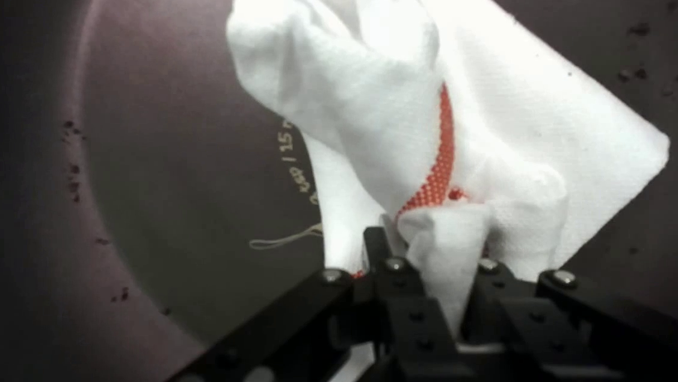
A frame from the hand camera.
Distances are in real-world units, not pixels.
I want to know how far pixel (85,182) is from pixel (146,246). Approx. 1.5 inches.
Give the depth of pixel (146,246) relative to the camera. Approx. 7.6 inches.
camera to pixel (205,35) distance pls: Approx. 6.8 inches.
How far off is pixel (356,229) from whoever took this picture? Approx. 6.5 inches.
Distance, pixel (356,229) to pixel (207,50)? Approx. 3.6 inches.
